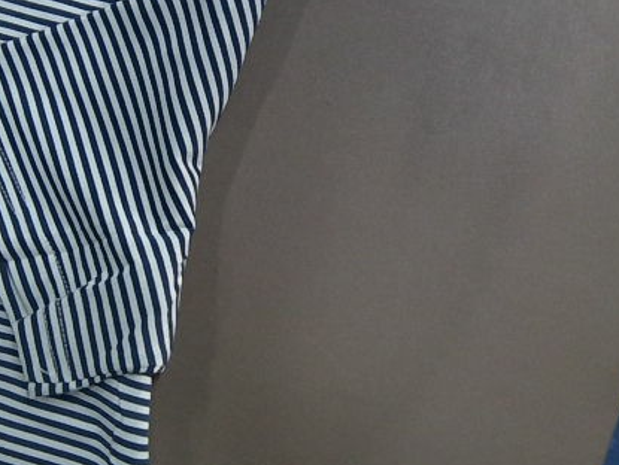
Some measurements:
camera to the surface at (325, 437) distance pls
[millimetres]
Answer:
311 mm
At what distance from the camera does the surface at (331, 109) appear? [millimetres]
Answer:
321 mm
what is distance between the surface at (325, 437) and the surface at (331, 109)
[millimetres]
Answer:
150 mm
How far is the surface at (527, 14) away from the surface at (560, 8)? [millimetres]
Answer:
15 mm
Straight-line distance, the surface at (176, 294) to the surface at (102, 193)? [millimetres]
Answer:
56 mm
